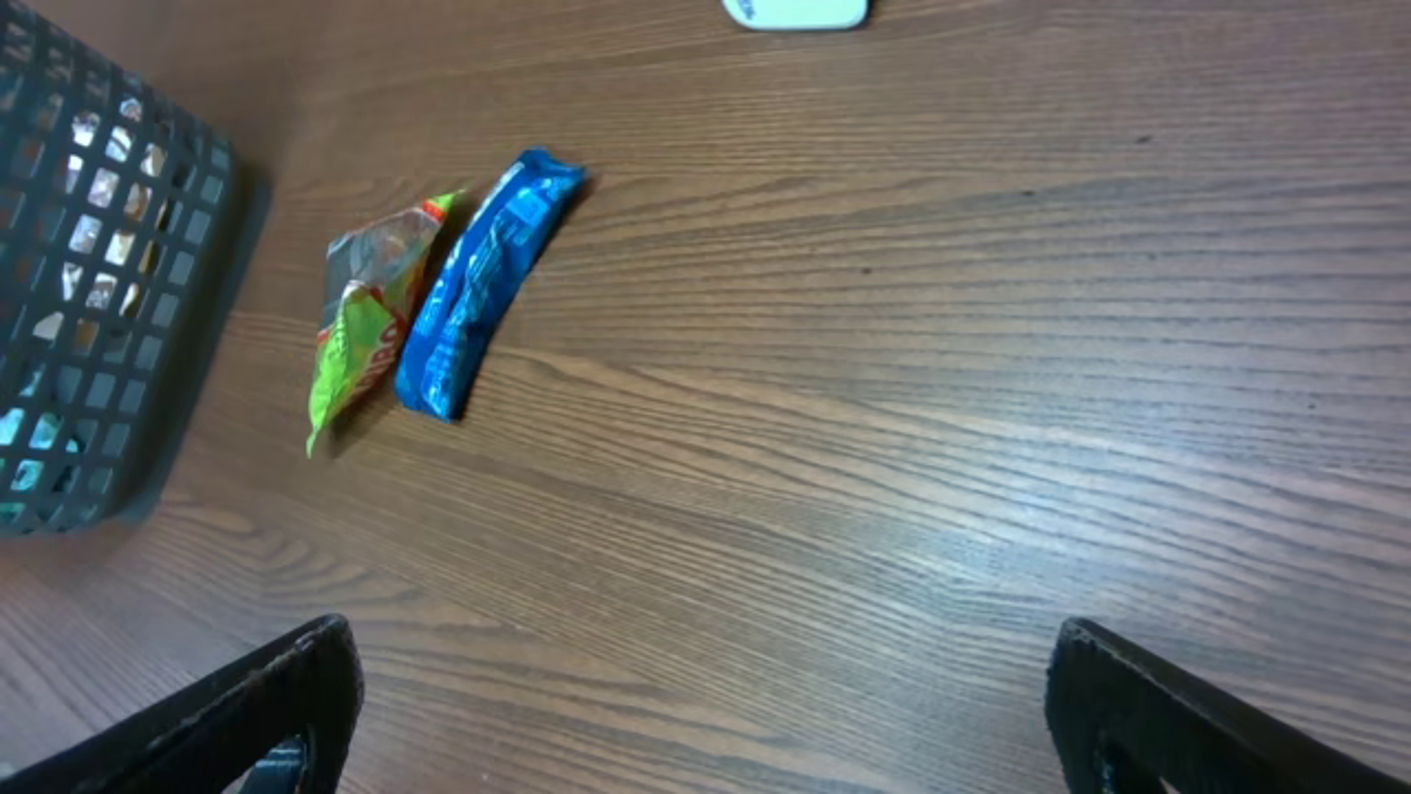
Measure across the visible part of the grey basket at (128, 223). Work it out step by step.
Real span ≈ 34.9 cm
Edges: (131, 73), (131, 510)
Span in the image = 510 − 73 = 437 px
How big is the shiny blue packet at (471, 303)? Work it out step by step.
Real span ≈ 19.0 cm
Edges: (414, 410), (550, 155)
Span in the image = √((550 − 414)² + (410 − 155)²) = 289 px
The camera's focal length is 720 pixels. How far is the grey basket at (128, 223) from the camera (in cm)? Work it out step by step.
Distance = focal length × real span ÷ span in the image = 720 × 34.9 ÷ 437 = 57.5 cm
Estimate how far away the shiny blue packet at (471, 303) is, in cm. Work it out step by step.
Distance = focal length × real span ÷ span in the image = 720 × 19.0 ÷ 289 = 47.3 cm
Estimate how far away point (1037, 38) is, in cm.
35.8
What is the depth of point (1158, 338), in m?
0.303
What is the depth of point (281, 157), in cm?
65.1
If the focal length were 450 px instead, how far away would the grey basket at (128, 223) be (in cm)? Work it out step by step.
Distance = focal length × real span ÷ span in the image = 450 × 34.9 ÷ 437 = 35.9 cm
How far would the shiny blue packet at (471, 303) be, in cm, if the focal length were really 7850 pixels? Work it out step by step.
Distance = focal length × real span ÷ span in the image = 7850 × 19.0 ÷ 289 = 516.1 cm
